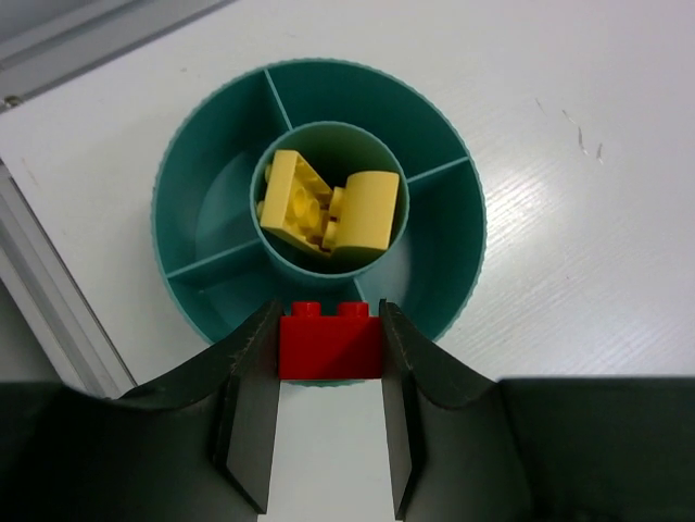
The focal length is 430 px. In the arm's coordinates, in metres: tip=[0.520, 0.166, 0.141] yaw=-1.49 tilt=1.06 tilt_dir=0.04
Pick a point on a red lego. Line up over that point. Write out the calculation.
Red lego: at (331, 347)
Going straight down, the gripper lands at: (332, 314)
Gap right in the picture ≈ -0.001 m
Gap up in the picture ≈ -0.011 m
Picture right, in the arm's axes = (cos(yaw), sin(yaw)) = (cos(-1.49), sin(-1.49)) = (0.081, -0.997)
Picture up, in the arm's axes = (-sin(yaw), cos(yaw)) = (0.997, 0.081)
Move = gap right * picture right + gap up * picture up = -0.001 * (0.081, -0.997) + (-0.011) * (0.997, 0.081) = (-0.011, 0.000) m
Target = tip + move = (0.520, 0.166) + (-0.011, 0.000) = (0.509, 0.166) m
Distance to move = sqrt((-0.011)^2 + 0.000^2) = 0.011 m
Lined up before the move (within 0.02 m)? 0.011 < 0.02, so yes
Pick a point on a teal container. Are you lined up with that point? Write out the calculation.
Teal container: at (235, 131)
Going straight down, the gripper lands at: (332, 314)
Gap right in the picture ≈ -0.050 m
Gap up in the picture ≈ 0.101 m
Picture right, in the arm's axes = (cos(yaw), sin(yaw)) = (cos(-1.49), sin(-1.49)) = (0.081, -0.997)
Picture up, in the arm's axes = (-sin(yaw), cos(yaw)) = (0.997, 0.081)
Move = gap right * picture right + gap up * picture up = -0.050 * (0.081, -0.997) + 0.101 * (0.997, 0.081) = (0.097, 0.058) m
Target = tip + move = (0.520, 0.166) + (0.097, 0.058) = (0.617, 0.224) m
Distance to move = sqrt(0.097^2 + 0.058^2) = 0.113 m
Lined up (within 0.02 m)? 0.113 >= 0.02, so no
